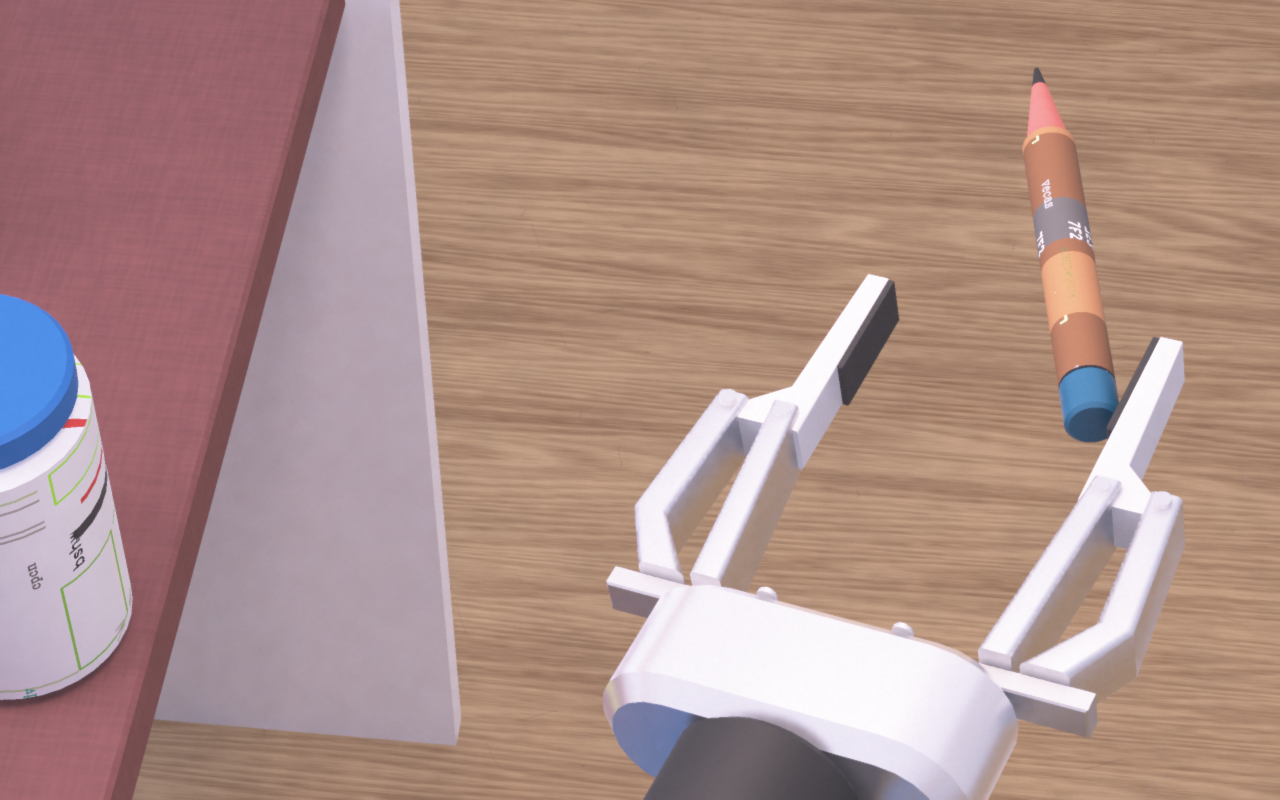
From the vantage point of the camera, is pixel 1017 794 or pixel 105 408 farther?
pixel 1017 794

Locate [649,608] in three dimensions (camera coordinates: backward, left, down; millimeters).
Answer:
(-758, -2, 50)

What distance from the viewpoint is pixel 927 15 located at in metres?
2.332

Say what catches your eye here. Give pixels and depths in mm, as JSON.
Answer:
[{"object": "marker", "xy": [1068, 272], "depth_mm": 808}]

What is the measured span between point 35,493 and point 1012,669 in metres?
0.428

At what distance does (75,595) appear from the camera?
108.8 cm

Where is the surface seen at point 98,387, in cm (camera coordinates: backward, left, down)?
(-121.8, 20.8, -0.5)

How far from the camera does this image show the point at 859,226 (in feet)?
7.169

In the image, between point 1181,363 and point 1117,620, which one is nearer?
point 1117,620

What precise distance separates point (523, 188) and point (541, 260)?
0.072 meters

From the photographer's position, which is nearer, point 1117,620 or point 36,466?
point 1117,620

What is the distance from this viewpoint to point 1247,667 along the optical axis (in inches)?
75.84

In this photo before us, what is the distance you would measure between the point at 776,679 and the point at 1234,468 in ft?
4.494

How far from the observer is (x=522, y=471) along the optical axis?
2038 mm

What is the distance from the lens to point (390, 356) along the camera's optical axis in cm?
164.5

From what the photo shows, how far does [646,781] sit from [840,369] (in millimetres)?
1103

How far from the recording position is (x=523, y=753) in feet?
6.197

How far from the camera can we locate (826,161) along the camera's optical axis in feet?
7.313
